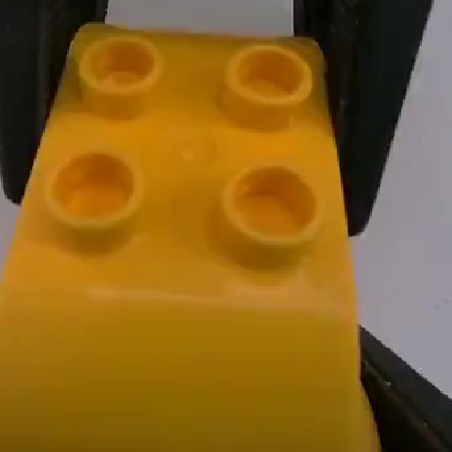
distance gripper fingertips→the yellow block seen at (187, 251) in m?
Estimated at 0.050 m.

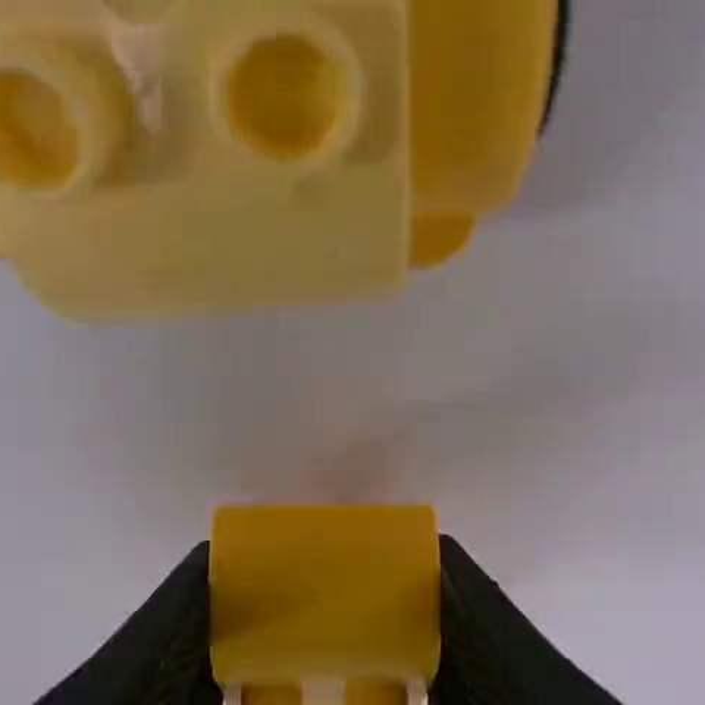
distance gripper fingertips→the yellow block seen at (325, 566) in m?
Estimated at 0.018 m.

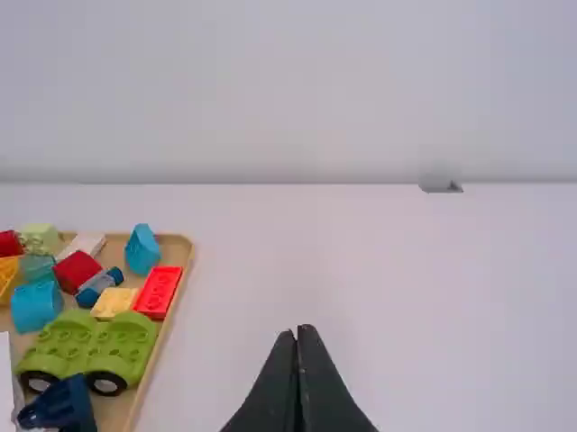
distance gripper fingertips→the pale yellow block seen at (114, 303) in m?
Estimated at 0.284 m.

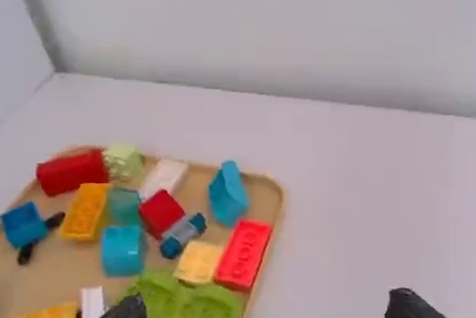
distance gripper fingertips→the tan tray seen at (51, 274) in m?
Estimated at 0.356 m.

